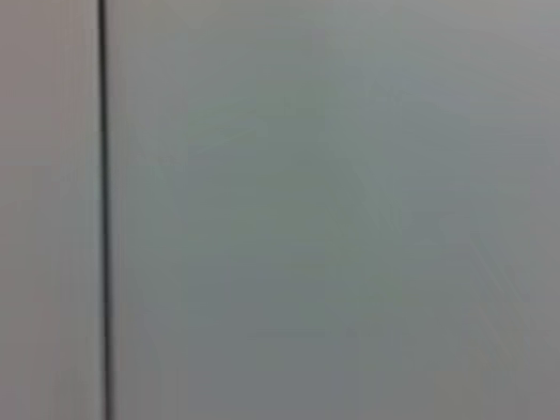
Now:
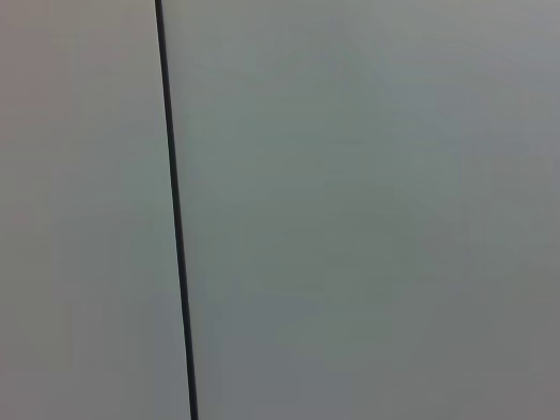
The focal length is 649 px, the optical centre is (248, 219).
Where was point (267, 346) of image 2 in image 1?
out of view
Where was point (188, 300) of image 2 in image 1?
[103, 370]
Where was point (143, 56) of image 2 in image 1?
[77, 62]
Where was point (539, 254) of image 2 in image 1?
[487, 336]
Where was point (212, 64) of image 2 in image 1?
[160, 83]
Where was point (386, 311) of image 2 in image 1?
[326, 391]
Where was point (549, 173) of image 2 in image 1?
[507, 249]
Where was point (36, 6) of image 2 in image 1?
out of view
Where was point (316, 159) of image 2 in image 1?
[269, 210]
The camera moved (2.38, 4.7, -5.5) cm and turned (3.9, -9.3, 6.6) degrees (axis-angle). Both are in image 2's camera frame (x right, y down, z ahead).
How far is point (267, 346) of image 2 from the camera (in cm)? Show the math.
Same point in image 1: out of view, so can't triangulate
Depth ≈ 34.5 cm
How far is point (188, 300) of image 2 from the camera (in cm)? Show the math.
Same point in image 1: (103, 370)
Lens distortion: small
With the camera's turn undone = (103, 370) rotated by (-3.9, 9.3, -6.6) degrees = (229, 423)
Disparity in y = 423 − 300 = 123 px
Pixels from centre = 423 − 219 = 204 px
Depth = (focal length × move down − pixels from centre × move ahead) / disparity = (649 × 4.7 − 204 × (-5.5)) / 123 = (3050.3 − (-1122)) / 123 = 4172.3 / 123 = 33.9 cm
